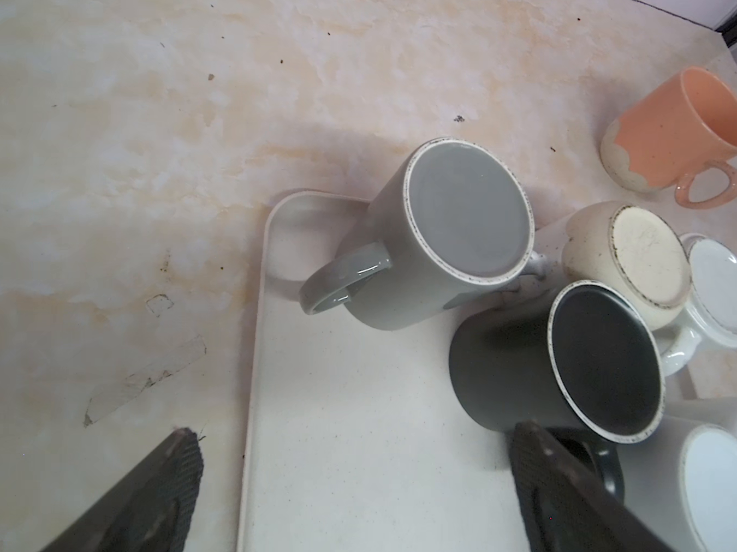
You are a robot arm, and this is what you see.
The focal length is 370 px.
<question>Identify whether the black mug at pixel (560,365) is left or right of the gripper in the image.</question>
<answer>My answer: right.</answer>
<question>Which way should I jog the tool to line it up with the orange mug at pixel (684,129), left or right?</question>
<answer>Looks like right.</answer>
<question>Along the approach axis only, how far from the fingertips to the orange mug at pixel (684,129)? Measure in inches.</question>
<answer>10.9 inches ahead.</answer>
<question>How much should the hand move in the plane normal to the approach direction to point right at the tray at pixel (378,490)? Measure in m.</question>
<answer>Move 0.017 meters to the right and 0.145 meters down.</answer>
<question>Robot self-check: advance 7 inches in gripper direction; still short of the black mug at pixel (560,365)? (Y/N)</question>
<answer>N</answer>
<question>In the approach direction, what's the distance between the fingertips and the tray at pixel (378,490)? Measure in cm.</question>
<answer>Around 7.8 centimeters to go.</answer>
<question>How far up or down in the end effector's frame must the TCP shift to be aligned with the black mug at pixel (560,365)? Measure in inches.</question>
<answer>It's 1.9 inches down in the gripper's frame.</answer>
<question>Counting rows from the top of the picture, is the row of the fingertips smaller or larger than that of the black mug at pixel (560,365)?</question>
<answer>The row number is larger for the fingertips.</answer>
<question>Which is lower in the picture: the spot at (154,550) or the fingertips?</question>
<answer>In the picture, the spot at (154,550) appears lower than the fingertips.</answer>
